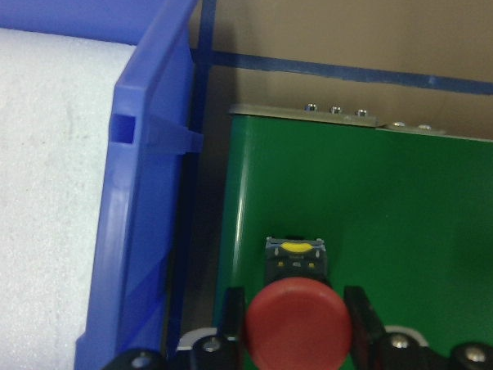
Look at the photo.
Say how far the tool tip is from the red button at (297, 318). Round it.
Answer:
Approx. 2 cm
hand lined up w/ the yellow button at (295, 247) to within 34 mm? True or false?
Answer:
True
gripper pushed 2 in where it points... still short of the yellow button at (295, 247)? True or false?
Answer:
False
